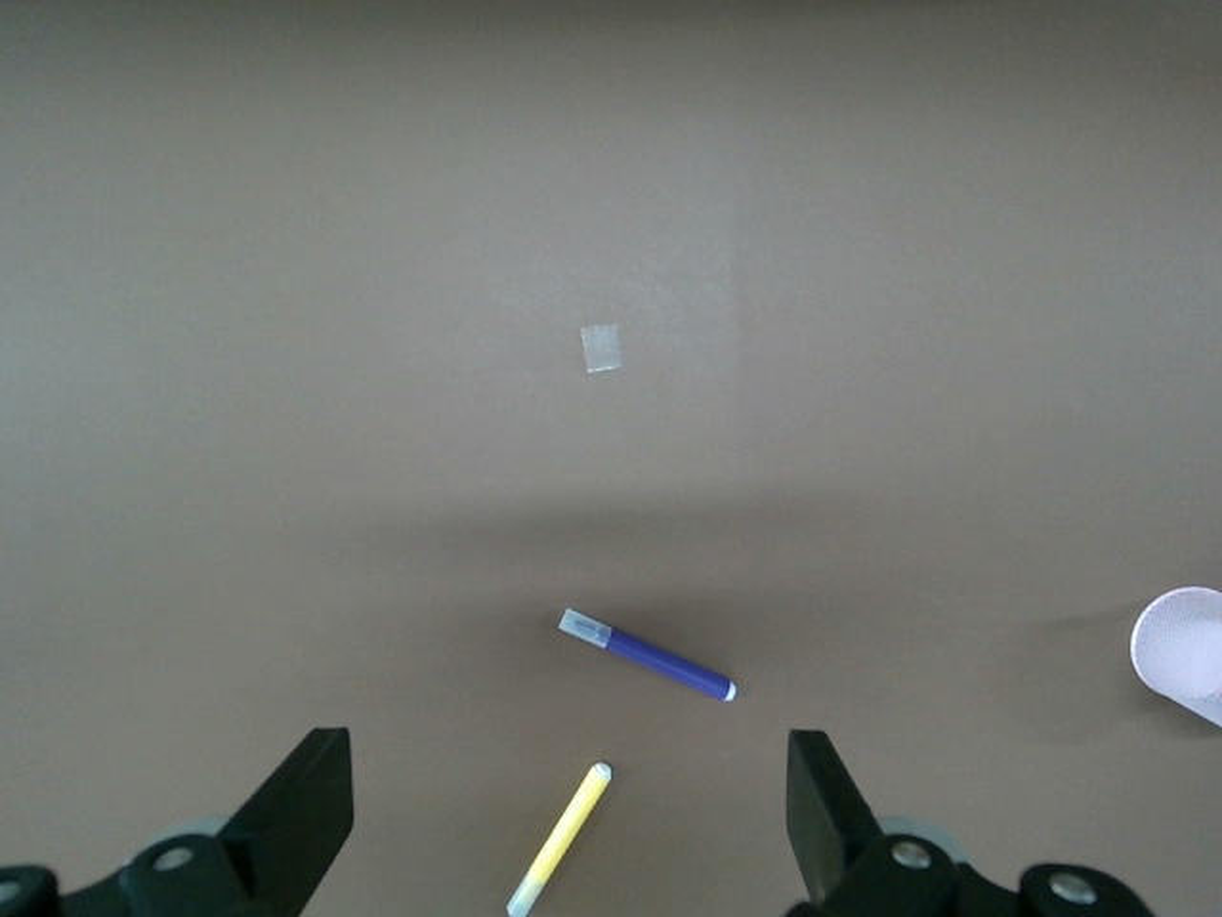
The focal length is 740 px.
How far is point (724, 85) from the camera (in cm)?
48.4
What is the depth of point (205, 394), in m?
0.510
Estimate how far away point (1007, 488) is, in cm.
50.7
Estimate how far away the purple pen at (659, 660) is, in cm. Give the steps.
Real size: about 13.2 cm
Edges: (562, 617), (735, 694)
Size in the image = sqrt((735 - 562)^2 + (694 - 617)^2) = 189 px
Depth = focal length * real size / size in the image = 740 * 13.2 / 189 = 51.7 cm
